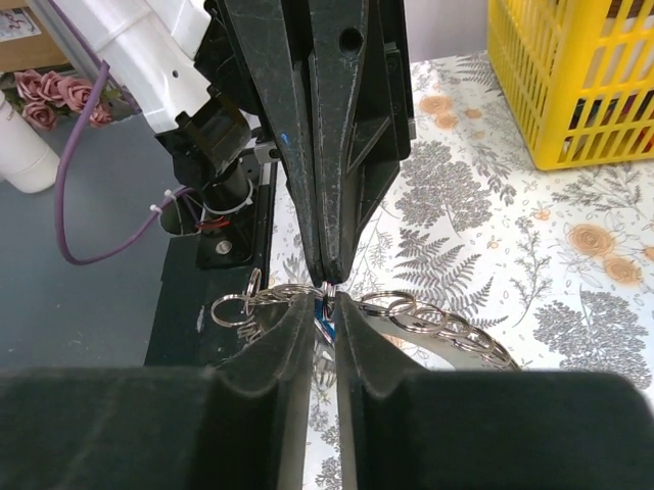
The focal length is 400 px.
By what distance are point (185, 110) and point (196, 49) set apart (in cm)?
11.2

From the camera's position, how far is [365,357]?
0.281 feet

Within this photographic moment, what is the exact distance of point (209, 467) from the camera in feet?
0.127

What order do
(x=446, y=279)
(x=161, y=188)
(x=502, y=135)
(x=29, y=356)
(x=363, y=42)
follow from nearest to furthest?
(x=363, y=42), (x=446, y=279), (x=29, y=356), (x=502, y=135), (x=161, y=188)

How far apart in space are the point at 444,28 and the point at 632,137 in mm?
370

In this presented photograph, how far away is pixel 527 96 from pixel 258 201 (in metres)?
0.336

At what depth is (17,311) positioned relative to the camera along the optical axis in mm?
481

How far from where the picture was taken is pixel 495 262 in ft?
1.326

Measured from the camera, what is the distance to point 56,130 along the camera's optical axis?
27.86 inches

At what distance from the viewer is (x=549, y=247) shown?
1.324ft

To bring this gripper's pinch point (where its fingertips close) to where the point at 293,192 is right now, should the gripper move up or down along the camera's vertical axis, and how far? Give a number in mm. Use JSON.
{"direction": "up", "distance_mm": 38}

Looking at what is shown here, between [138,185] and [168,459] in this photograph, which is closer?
[168,459]

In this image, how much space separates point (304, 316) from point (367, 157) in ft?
0.302

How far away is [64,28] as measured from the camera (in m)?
0.597

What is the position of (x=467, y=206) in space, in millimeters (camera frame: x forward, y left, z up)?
(452, -158, 48)

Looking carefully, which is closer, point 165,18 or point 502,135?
point 165,18

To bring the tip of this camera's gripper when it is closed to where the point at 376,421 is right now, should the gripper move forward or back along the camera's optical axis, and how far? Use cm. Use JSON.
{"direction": "back", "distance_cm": 10.3}

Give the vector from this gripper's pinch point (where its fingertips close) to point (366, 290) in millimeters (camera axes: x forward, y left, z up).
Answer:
(263, -41, -23)

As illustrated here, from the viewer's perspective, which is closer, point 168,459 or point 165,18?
point 168,459

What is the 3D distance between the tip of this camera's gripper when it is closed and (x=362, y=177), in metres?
0.058

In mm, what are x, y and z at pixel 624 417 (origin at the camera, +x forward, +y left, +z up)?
(31, -23, -13)

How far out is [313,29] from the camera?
0.135 meters

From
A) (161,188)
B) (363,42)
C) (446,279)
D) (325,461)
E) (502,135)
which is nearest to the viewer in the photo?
(363,42)

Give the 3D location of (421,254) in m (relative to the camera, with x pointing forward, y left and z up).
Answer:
(0.425, -0.100, -0.006)

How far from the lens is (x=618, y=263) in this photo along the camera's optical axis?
380 millimetres

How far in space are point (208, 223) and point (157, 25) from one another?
0.220 m

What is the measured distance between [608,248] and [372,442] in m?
0.434
